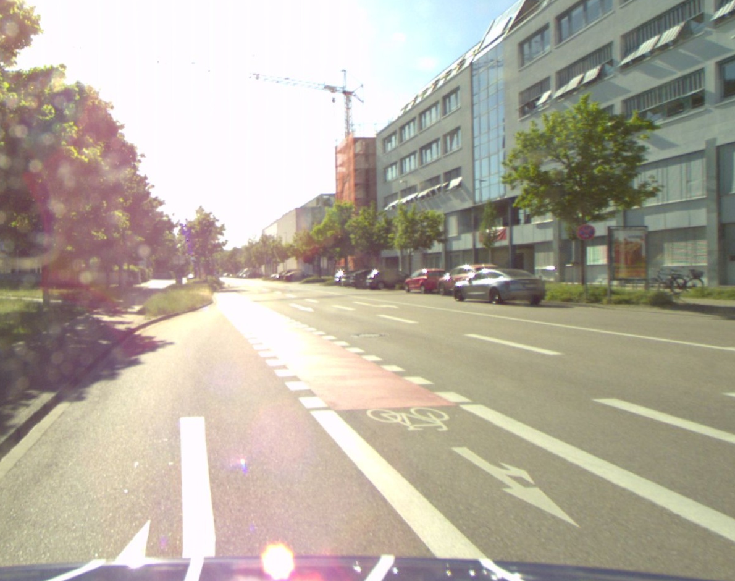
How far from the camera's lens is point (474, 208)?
51550mm

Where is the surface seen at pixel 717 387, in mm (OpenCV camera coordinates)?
(4205, 1236, 8977)

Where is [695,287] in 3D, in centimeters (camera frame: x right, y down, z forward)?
(1247, -17, 2808)

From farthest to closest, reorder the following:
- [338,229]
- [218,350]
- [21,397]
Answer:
[338,229] → [218,350] → [21,397]

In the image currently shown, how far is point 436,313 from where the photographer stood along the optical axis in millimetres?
20269

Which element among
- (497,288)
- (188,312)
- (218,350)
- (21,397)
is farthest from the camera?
(497,288)

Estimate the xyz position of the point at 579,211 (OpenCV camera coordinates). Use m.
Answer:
(7.87, -3.22, 26.30)

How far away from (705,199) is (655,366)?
79.9ft

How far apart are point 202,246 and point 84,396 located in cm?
4548

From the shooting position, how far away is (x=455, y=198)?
54358mm

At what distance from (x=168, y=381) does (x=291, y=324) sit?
8539 millimetres

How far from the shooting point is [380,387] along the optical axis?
823 cm

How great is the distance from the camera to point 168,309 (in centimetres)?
1946

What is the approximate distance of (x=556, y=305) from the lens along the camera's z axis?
82.8 ft

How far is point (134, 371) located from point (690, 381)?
8138mm

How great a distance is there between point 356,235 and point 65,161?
3735 centimetres

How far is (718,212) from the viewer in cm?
3089

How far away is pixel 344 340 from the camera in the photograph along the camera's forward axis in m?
13.4

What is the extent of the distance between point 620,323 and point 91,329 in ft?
46.4

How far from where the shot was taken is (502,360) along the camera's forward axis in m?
10.8

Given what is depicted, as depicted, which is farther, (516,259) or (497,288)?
(516,259)

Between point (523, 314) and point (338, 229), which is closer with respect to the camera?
point (523, 314)

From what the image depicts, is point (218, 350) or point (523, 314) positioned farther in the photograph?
point (523, 314)
